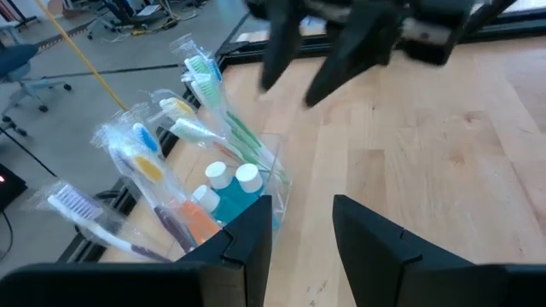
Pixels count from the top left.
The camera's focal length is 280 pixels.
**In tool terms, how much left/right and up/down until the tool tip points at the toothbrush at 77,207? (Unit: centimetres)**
left: 14.2 centimetres, then down: 3.9 centimetres

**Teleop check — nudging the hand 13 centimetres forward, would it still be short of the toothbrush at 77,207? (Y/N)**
N

